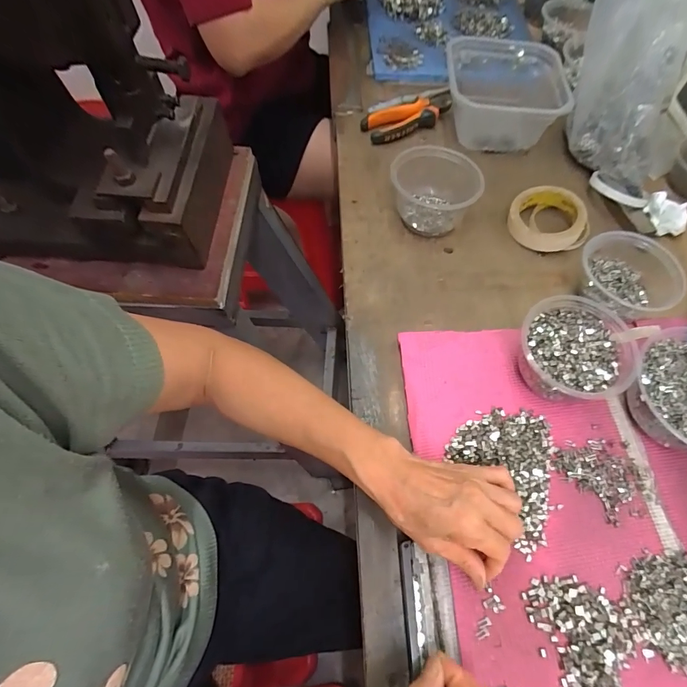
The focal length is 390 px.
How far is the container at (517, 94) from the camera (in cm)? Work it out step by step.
Edge pixels: (450, 94), (571, 94)
Real span parallel to the image plane ≈ 18.5 cm
Span in pixels = 571 − 450 = 121 px
Distance from the camera = focal length × real span / span in pixels = 390 × 18.5 / 121 = 59.6 cm
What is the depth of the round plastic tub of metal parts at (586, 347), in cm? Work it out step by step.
Edge pixels: (518, 347), (640, 347)
Real span parallel to the image plane ≈ 12.8 cm
Span in pixels = 640 − 518 = 122 px
Distance from the camera = focal length × real span / span in pixels = 390 × 12.8 / 122 = 40.9 cm
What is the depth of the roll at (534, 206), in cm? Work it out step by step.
Edge pixels: (507, 219), (588, 220)
Real span parallel to the image plane ≈ 11.0 cm
Span in pixels = √((588 − 507)² + (220 − 219)²) = 81 px
Distance from the camera = focal length × real span / span in pixels = 390 × 11.0 / 81 = 53.0 cm
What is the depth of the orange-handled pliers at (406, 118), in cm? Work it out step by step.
Edge pixels: (360, 126), (451, 107)
Real span parallel to the image plane ≈ 14.4 cm
Span in pixels = √((451 − 360)² + (126 − 107)²) = 93 px
Distance from the camera = focal length × real span / span in pixels = 390 × 14.4 / 93 = 60.4 cm
